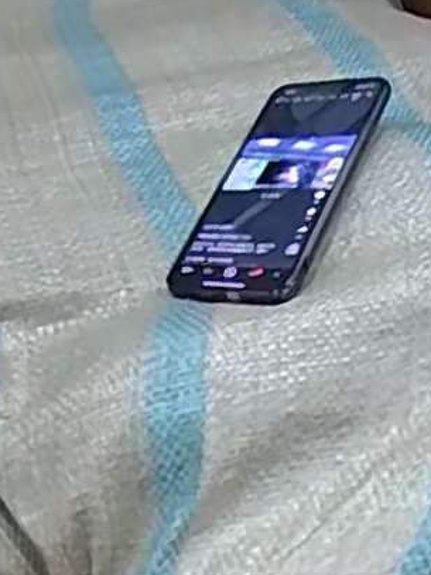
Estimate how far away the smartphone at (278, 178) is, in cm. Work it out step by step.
Edges: (335, 80), (223, 303)
Physical size parallel to the image plane ≈ 13.4 cm
Size in pixels = √((335 − 223)² + (303 − 80)²) = 250 px
Focal length ≈ 910 px
Distance from the camera = focal length × physical size ÷ size in pixels = 910 × 13.4 ÷ 250 = 48.8 cm
